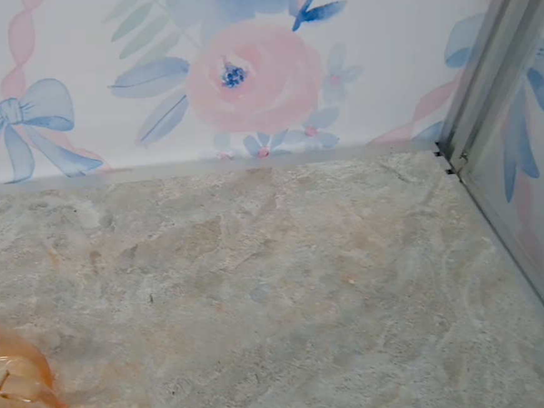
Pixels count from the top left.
nearer the camera, the spot at pixel 465,295 or the spot at pixel 450,157 ... spot at pixel 465,295
greater camera distance (the spot at pixel 95,2, the spot at pixel 68,152) ... spot at pixel 68,152
Euclidean the spot at pixel 362,235–the spot at pixel 450,157 (centimeters) ... 18.2
